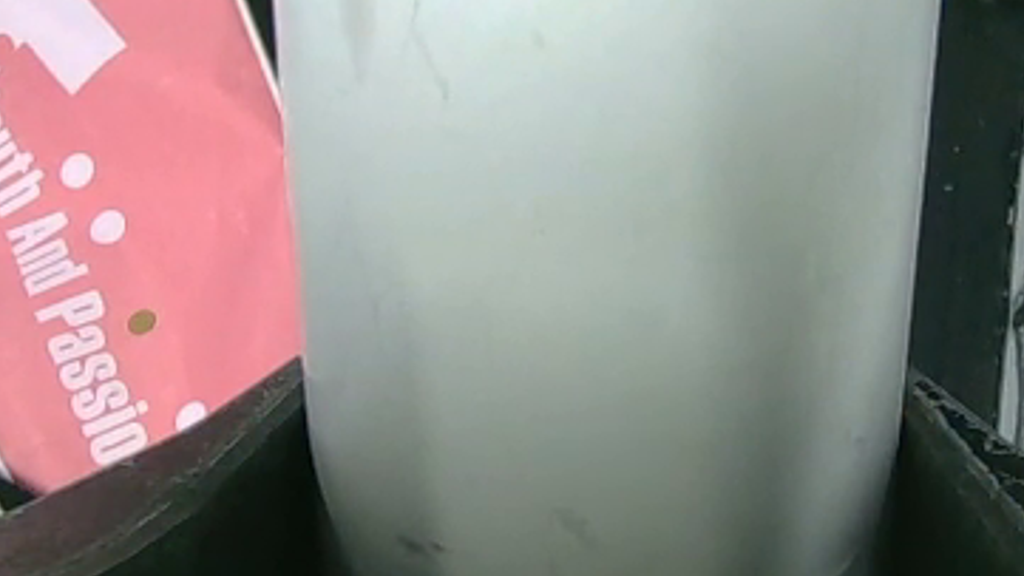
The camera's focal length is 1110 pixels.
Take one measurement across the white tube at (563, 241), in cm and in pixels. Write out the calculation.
True size ≈ 5.5 cm
Opposite edges: (302, 241), (914, 241)
Apparent size = 914 − 302 = 612 px
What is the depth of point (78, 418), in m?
0.318
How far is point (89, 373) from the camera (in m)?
0.325
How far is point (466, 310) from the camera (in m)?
0.088
